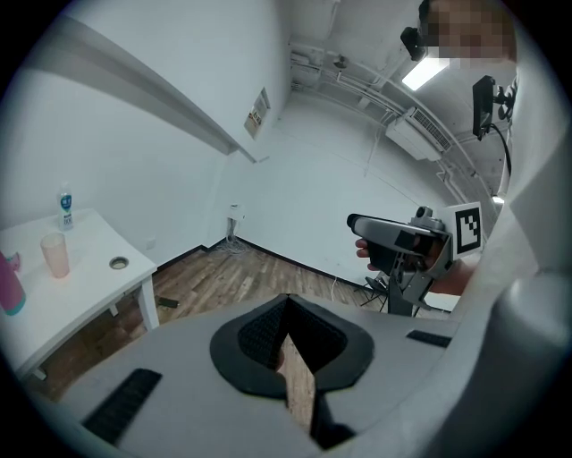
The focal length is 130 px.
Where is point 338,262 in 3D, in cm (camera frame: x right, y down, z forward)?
(95.1, 62.8, 243.5)

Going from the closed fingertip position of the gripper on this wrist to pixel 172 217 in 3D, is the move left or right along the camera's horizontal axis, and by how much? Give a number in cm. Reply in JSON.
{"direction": "left", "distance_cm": 109.8}

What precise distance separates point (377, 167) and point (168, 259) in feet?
10.932

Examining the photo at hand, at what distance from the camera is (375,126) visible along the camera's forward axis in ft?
6.101

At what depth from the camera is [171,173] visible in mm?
839

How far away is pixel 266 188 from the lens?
88.97 inches

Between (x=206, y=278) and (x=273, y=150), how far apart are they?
2.162m

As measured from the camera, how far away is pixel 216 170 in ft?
4.698

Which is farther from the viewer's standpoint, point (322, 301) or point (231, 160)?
point (231, 160)

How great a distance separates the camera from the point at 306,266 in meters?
2.505

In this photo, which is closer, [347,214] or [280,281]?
[280,281]

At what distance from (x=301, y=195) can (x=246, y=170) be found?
3.290ft

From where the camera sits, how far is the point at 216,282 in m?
1.368

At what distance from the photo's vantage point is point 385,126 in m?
1.835

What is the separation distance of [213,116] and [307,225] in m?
1.982

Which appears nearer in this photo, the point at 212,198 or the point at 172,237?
the point at 172,237

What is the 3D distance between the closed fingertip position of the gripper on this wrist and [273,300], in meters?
0.023

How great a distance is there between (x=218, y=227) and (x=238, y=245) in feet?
1.869

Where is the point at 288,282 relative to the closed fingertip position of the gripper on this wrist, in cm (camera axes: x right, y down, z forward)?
(-0.4, 73.4, 182.7)

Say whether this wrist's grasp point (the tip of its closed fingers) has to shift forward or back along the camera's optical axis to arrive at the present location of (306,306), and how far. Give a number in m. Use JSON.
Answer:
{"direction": "back", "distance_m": 0.024}

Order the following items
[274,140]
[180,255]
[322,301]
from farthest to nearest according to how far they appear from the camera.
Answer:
1. [274,140]
2. [180,255]
3. [322,301]

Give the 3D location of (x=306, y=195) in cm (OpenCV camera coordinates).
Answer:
(30.7, -57.7, 224.1)

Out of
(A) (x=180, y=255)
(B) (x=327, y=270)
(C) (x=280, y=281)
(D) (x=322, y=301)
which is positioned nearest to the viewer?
(D) (x=322, y=301)

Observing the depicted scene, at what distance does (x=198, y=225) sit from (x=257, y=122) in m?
1.592

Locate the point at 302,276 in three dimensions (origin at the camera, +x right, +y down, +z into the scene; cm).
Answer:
(24.9, 81.2, 223.3)

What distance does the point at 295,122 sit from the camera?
1996 millimetres

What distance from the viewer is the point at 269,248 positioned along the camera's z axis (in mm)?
2505
